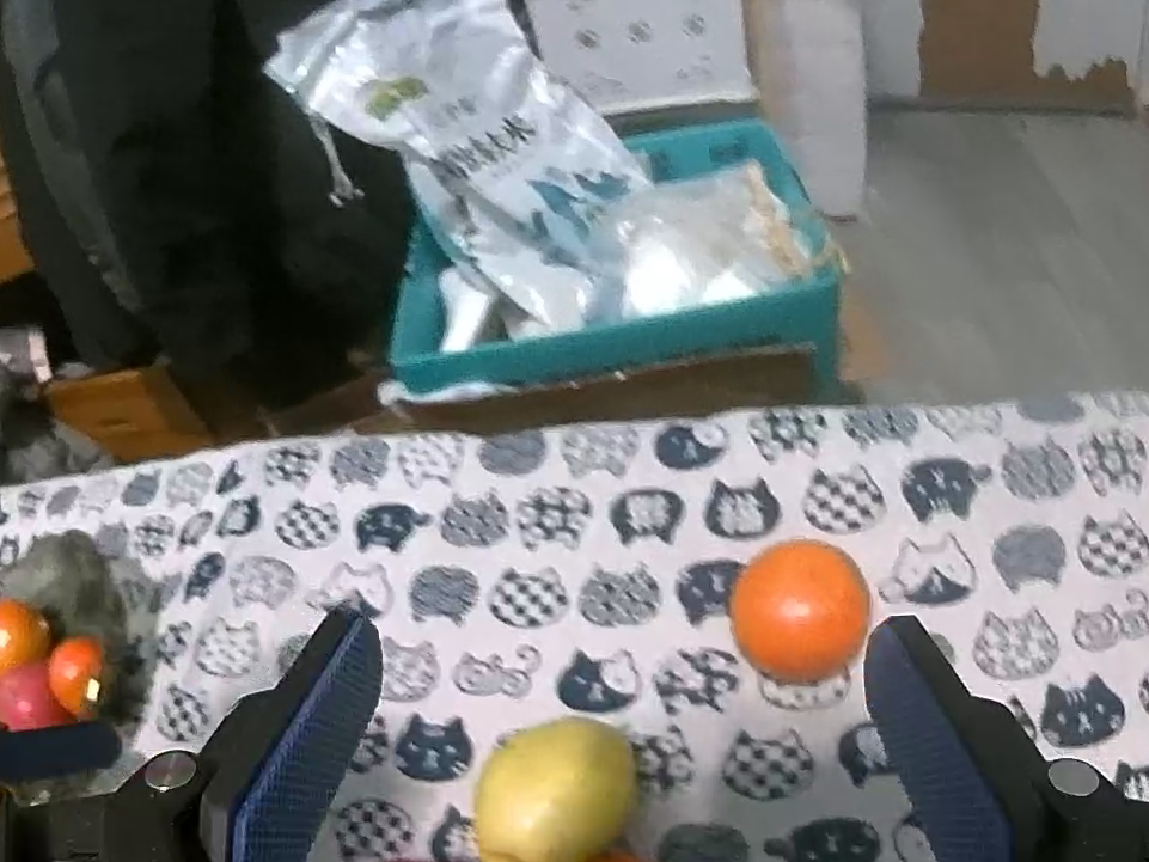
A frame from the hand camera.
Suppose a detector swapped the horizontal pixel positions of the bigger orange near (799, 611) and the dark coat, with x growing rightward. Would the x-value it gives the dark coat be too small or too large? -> too large
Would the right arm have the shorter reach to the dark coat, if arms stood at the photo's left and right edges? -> no
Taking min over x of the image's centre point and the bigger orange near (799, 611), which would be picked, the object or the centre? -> the centre
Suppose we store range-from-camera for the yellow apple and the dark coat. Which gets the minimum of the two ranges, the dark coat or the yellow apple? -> the yellow apple
